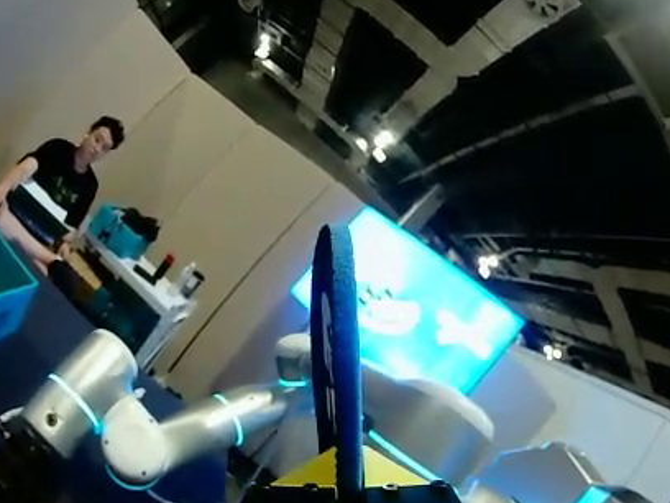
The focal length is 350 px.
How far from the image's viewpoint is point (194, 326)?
211.7 centimetres

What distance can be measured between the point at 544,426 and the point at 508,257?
3895mm

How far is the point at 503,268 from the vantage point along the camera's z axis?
5568mm

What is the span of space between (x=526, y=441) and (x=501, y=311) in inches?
48.70

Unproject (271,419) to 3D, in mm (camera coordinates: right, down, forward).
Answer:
(-118, 299, 566)

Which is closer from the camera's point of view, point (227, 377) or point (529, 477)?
point (529, 477)

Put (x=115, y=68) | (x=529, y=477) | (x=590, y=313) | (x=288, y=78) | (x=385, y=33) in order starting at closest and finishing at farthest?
(x=529, y=477)
(x=115, y=68)
(x=385, y=33)
(x=590, y=313)
(x=288, y=78)

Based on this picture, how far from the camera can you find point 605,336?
4.363m

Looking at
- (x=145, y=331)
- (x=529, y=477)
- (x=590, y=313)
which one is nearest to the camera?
(x=529, y=477)

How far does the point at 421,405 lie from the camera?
0.311m

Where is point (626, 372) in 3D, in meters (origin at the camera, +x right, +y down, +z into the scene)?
(5.248, 1.886, 4.323)

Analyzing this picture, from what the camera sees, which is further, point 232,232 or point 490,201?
point 490,201

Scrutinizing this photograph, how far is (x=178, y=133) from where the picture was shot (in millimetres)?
2301

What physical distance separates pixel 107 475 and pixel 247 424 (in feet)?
1.044

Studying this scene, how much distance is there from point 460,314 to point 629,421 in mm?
1326

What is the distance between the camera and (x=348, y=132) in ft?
19.433

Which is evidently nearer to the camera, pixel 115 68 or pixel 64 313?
pixel 64 313

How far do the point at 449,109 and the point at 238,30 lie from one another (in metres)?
4.107

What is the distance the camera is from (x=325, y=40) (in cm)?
445.2

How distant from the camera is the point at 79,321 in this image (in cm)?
79.9

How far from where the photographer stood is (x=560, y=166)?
11.039 ft

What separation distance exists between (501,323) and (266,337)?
1390 mm

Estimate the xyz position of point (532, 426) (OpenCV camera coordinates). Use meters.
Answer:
(1.382, 1.161, 1.898)
